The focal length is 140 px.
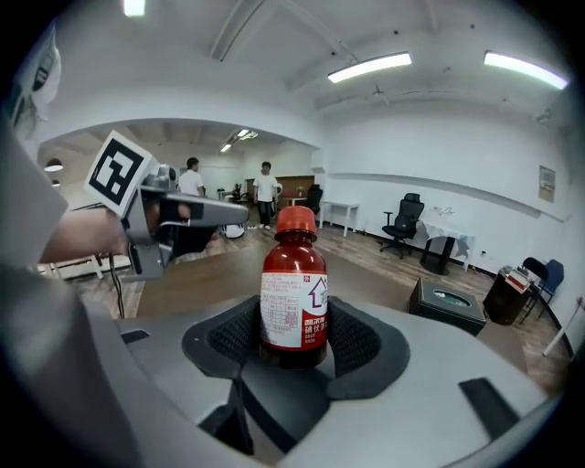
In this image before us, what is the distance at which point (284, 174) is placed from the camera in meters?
5.21

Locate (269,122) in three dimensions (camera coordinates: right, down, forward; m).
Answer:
(-0.509, -2.253, 2.413)

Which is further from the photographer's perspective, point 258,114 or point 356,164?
point 356,164

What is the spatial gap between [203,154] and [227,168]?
154.4 cm

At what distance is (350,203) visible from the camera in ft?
11.59

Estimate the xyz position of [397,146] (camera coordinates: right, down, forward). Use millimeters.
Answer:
(2252, -1838, 2330)

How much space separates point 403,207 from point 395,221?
1.103ft

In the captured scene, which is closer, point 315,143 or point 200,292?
point 200,292

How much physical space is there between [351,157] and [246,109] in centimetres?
269.2

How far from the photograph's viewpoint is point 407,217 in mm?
2301

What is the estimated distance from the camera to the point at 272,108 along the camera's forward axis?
2.35 metres

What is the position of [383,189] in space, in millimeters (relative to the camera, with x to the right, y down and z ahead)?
(2102, -968, 2855)

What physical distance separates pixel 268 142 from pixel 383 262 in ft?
20.55

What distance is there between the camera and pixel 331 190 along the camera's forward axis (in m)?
3.92

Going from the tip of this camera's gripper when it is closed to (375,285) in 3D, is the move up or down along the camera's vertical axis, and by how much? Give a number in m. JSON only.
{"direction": "down", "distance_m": 0.142}

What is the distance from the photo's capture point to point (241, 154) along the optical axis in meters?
7.33

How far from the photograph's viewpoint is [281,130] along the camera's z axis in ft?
8.68

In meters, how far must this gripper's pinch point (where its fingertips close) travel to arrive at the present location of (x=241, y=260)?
0.56

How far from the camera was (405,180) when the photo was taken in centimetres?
243.4

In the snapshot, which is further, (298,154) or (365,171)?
(298,154)

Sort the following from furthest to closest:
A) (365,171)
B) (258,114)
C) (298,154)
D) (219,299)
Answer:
(298,154)
(365,171)
(258,114)
(219,299)

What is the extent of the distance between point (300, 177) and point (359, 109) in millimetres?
2776

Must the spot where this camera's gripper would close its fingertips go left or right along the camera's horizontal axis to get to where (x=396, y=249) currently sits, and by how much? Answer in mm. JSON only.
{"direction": "right", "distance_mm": 2199}

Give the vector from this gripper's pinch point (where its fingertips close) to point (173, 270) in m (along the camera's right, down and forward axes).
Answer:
(-0.521, 0.119, 0.376)

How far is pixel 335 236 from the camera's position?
3.31 m

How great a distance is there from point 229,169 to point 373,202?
7496mm

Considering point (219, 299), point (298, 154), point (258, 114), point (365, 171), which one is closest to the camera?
point (219, 299)
